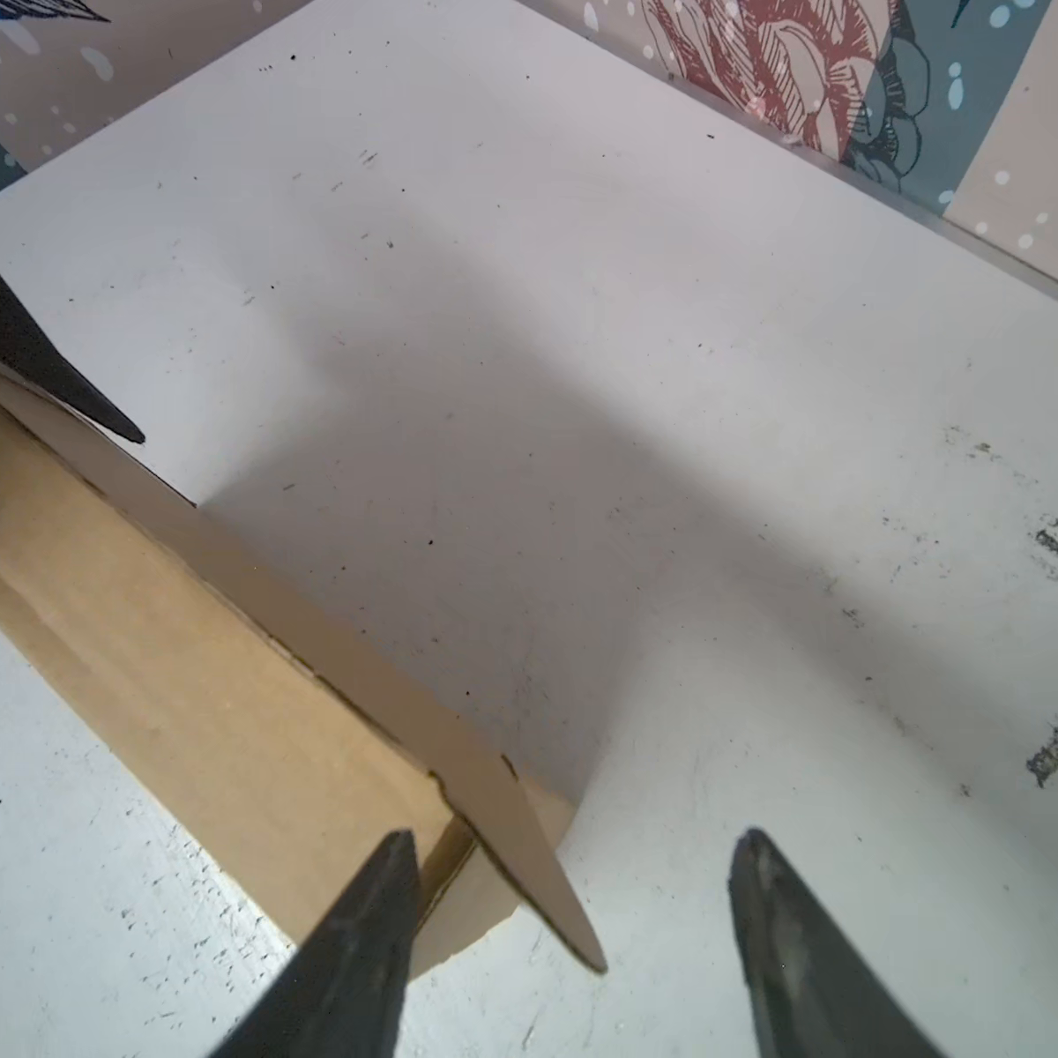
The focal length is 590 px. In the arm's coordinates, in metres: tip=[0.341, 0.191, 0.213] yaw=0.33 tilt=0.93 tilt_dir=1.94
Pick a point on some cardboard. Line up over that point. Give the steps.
Cardboard: at (288, 743)
Where the gripper would land: (602, 850)
Error right in the picture ≈ -0.068 m
Error up in the picture ≈ 0.020 m
Picture right, in the arm's axes = (cos(yaw), sin(yaw)) = (cos(0.33), sin(0.33)) = (0.946, 0.324)
Picture up, in the arm's axes = (-sin(yaw), cos(yaw)) = (-0.324, 0.946)
Move = error right × picture right + error up × picture up = -0.068 × (0.946, 0.324) + 0.020 × (-0.324, 0.946) = (-0.071, -0.003) m
Goal = tip + move = (0.341, 0.191) + (-0.071, -0.003) = (0.270, 0.188) m
Distance to move = √((-0.071)² + (-0.003)²) = 0.071 m
Lined up before the move (within 0.02 m)? 0.071 ≥ 0.02, so no
